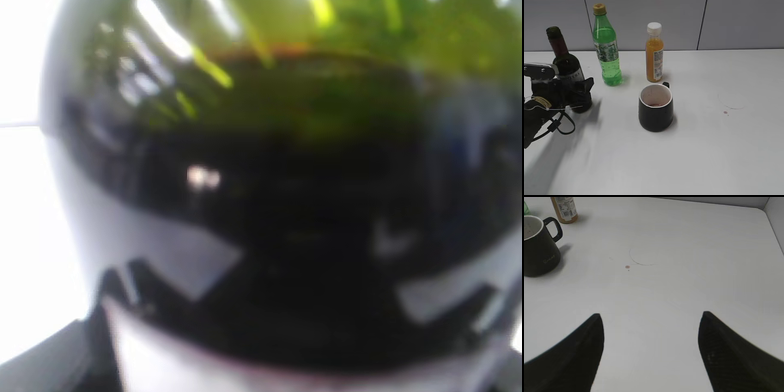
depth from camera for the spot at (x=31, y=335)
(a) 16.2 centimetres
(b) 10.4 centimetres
a
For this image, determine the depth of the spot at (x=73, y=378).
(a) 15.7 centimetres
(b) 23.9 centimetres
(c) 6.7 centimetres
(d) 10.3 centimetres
c
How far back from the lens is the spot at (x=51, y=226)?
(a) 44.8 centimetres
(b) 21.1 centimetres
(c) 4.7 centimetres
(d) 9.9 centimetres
b
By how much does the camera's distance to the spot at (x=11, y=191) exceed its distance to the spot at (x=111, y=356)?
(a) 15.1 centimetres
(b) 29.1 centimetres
a
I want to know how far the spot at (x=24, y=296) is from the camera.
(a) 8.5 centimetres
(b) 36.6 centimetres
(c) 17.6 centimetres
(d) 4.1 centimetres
c
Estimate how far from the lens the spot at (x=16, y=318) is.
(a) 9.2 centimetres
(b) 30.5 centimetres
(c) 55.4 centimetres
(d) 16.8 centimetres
d
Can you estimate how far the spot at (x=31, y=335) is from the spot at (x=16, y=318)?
1.2 centimetres
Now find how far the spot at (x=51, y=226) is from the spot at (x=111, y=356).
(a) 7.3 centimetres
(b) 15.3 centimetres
b
